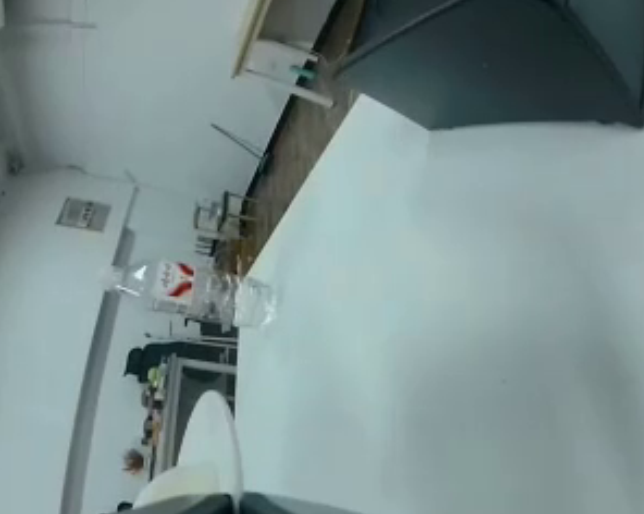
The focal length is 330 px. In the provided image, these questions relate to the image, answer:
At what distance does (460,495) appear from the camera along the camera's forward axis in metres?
0.13

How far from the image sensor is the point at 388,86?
0.595ft

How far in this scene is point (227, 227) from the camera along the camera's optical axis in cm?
348.6

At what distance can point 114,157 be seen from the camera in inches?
123.41

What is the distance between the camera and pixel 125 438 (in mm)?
2004

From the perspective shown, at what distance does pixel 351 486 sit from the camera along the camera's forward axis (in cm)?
18.7

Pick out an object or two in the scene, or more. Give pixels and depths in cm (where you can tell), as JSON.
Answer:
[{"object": "bottle", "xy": [188, 290], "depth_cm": 34.3}, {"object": "plate", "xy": [209, 445]}]

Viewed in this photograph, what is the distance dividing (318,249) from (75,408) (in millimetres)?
2666

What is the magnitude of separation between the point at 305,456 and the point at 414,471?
0.410 ft

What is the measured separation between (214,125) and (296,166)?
1.13m

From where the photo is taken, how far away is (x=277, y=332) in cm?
37.6

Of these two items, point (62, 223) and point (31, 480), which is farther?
point (62, 223)

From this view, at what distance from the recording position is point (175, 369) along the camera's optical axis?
70.29 inches

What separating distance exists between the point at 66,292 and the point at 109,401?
3.568 ft

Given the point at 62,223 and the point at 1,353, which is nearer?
the point at 1,353

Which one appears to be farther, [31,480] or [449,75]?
[31,480]

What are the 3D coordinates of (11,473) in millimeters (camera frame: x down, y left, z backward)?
(1489, 2179, -1335)

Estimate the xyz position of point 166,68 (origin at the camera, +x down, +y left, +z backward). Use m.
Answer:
(-1.742, 1.263, -2.634)
